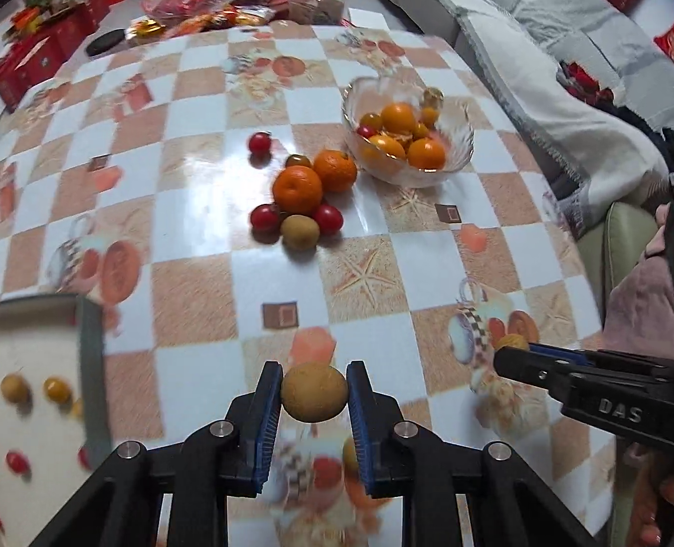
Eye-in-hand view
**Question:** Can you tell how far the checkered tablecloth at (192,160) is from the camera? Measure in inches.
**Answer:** 9.5 inches

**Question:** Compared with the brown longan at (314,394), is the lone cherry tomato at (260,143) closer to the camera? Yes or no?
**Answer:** no

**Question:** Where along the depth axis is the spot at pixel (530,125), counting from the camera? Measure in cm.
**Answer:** 74.5 centimeters

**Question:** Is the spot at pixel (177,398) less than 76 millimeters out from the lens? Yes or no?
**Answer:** no

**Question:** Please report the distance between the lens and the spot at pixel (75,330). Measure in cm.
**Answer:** 17.1 centimeters

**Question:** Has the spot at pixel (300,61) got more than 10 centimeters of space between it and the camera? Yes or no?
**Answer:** yes

